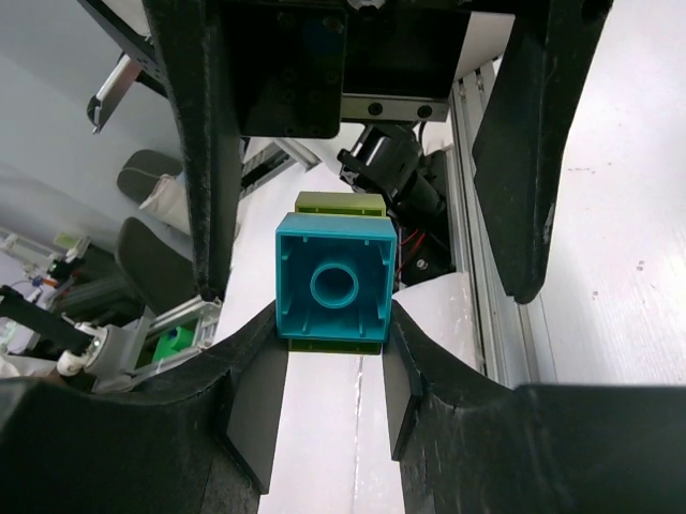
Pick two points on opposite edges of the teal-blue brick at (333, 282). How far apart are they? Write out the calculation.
Physical span: about 3.6 cm
Edge pixels: (331, 339), (337, 216)
Span in pixels = sqrt((337 - 331)^2 + (339 - 216)^2) = 123 px
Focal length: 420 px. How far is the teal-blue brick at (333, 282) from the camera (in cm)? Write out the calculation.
Depth = focal length * physical span / span in pixels = 420 * 3.6 / 123 = 12.3 cm
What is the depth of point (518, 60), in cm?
12.3
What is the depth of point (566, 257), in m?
0.393
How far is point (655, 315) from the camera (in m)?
0.321
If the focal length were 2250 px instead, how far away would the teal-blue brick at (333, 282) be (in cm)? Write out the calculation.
Depth = focal length * physical span / span in pixels = 2250 * 3.6 / 123 = 65.9 cm
